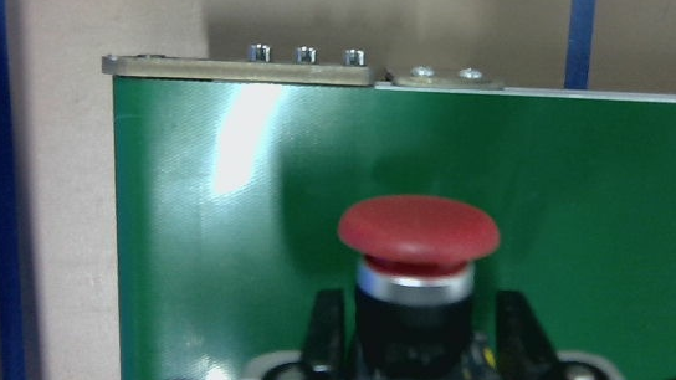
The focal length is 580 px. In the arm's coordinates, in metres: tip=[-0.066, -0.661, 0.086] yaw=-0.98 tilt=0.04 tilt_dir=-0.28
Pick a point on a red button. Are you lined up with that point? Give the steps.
Red button: pixel (418, 245)
Going straight down, the gripper lands at: (428, 323)
Offset right in the image ~ -0.005 m
Offset up in the image ~ 0.029 m
Image right, in the arm's axes = (cos(yaw), sin(yaw)) = (cos(-0.98), sin(-0.98)) = (0.557, -0.830)
Image up, in the arm's axes = (-sin(yaw), cos(yaw)) = (0.830, 0.557)
Move = offset right * image right + offset up * image up = -0.005 * (0.557, -0.830) + 0.029 * (0.830, 0.557) = (0.021, 0.020) m
Target = tip + move = (-0.066, -0.661) + (0.021, 0.020) = (-0.045, -0.641) m
Length of the move = sqrt(0.021**2 + 0.020**2) = 0.029 m
Lined up (within 0.02 m)? 0.029 >= 0.02, so no
